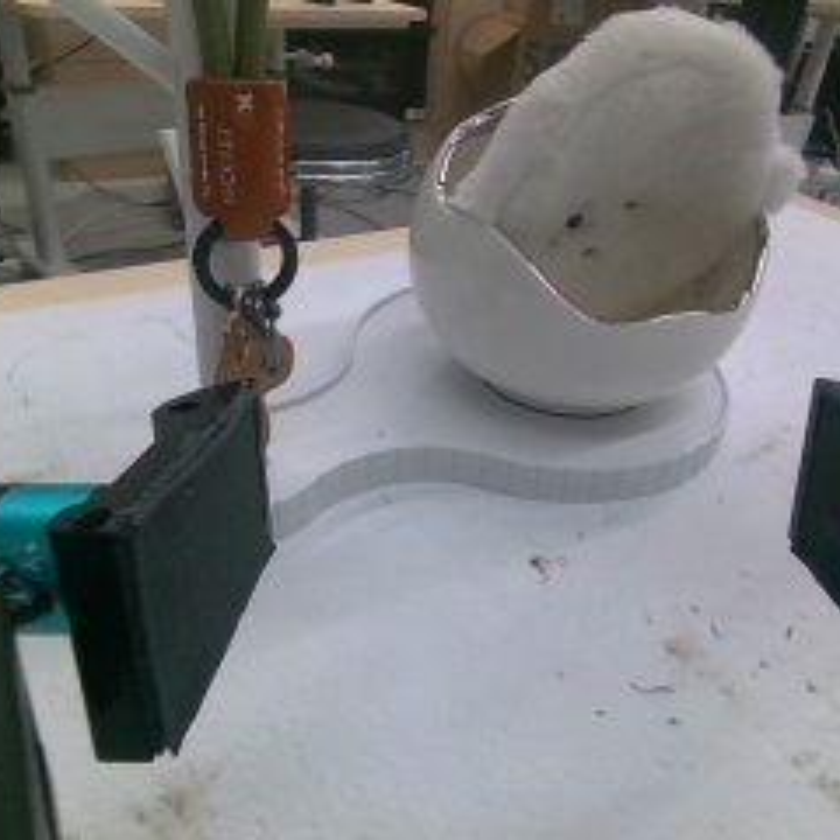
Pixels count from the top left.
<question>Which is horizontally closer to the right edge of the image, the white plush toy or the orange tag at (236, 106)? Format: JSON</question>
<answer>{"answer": "the white plush toy"}</answer>
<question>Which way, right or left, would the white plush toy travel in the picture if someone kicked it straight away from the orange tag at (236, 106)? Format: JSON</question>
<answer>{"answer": "right"}</answer>
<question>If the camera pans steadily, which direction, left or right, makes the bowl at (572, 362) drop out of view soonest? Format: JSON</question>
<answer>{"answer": "left"}</answer>
